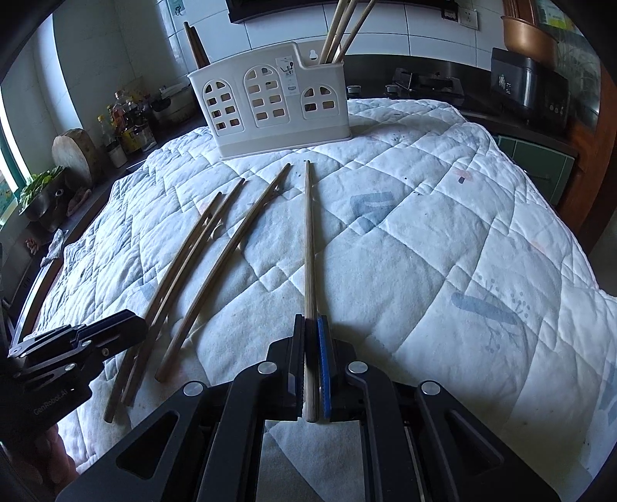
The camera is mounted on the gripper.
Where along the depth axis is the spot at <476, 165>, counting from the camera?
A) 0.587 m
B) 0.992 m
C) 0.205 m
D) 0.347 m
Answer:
C)
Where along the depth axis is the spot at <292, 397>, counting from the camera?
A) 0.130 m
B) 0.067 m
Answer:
B)
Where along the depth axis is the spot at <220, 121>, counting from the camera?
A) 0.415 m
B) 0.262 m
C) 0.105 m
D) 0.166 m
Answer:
B)
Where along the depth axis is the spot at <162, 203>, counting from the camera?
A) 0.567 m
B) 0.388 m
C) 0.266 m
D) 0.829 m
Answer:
C)
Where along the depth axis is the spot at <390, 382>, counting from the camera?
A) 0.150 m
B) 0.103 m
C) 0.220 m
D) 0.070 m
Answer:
D)
